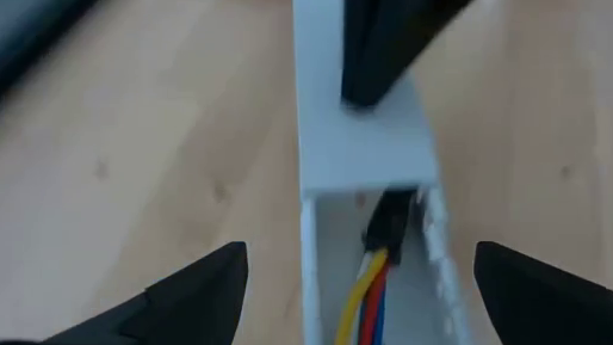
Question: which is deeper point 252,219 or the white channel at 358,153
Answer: Point 252,219

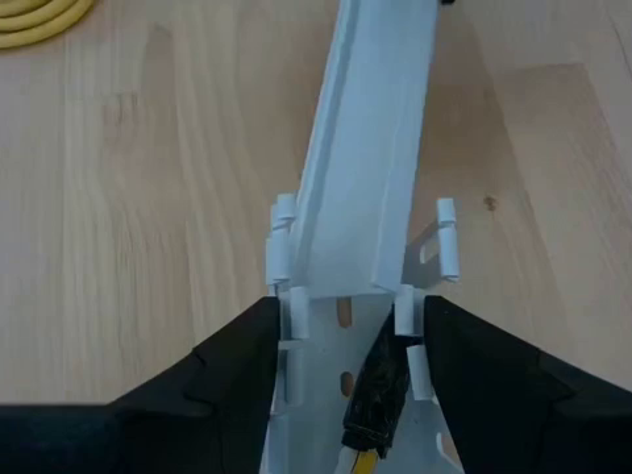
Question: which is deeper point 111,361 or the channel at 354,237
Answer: Point 111,361

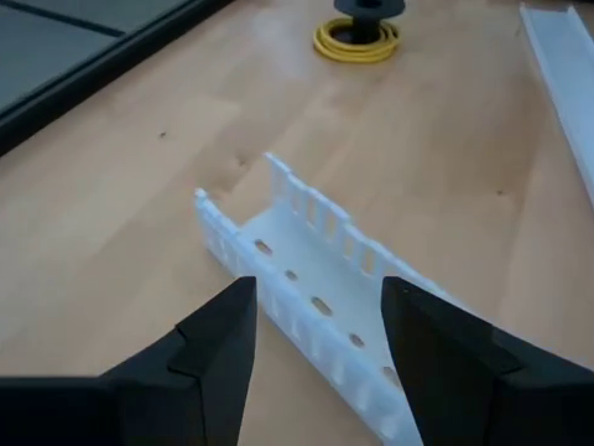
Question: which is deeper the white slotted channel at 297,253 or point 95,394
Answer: The white slotted channel at 297,253

